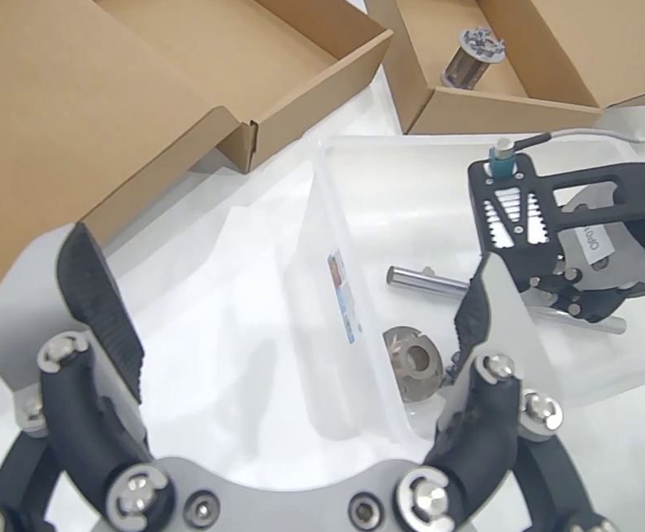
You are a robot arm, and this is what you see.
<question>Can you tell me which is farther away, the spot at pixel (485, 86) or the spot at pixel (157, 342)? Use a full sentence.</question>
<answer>In this photo, of the spot at pixel (485, 86) and the spot at pixel (157, 342), the more distant one is the spot at pixel (485, 86).</answer>
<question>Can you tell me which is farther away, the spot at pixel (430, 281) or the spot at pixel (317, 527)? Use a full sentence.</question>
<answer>In this photo, of the spot at pixel (430, 281) and the spot at pixel (317, 527), the more distant one is the spot at pixel (430, 281).</answer>
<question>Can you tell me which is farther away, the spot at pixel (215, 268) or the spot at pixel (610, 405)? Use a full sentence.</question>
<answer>In this photo, of the spot at pixel (215, 268) and the spot at pixel (610, 405), the more distant one is the spot at pixel (610, 405).</answer>
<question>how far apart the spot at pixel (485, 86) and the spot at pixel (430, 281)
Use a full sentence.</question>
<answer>A straight line from the spot at pixel (485, 86) to the spot at pixel (430, 281) would be 307 mm long.</answer>
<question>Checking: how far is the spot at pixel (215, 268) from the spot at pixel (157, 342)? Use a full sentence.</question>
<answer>The spot at pixel (157, 342) lies at a distance from the spot at pixel (215, 268) of about 71 mm.</answer>
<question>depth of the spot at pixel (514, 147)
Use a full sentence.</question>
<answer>The distance between the lens and the spot at pixel (514, 147) is 215 mm.</answer>
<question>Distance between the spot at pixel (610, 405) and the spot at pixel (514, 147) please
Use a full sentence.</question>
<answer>The spot at pixel (610, 405) and the spot at pixel (514, 147) sit about 270 mm from each other.</answer>
